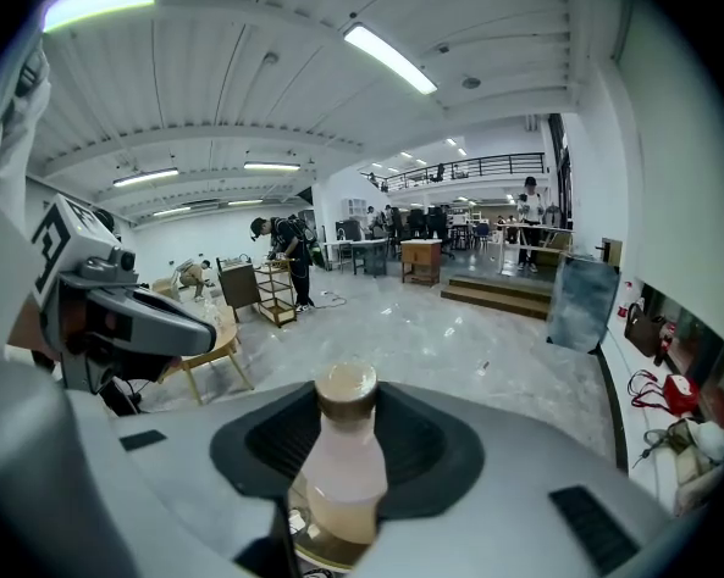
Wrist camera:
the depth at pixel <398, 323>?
~1.99 m.
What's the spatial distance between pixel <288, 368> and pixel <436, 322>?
~1.54 m.
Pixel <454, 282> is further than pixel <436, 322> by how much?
~0.73 m.
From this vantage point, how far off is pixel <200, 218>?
~3.92 m.
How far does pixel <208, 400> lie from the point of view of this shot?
~0.98 m.
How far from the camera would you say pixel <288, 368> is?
~1.38 m.
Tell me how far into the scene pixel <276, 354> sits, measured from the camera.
~1.57 m.
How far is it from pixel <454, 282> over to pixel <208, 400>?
~3.18 m.
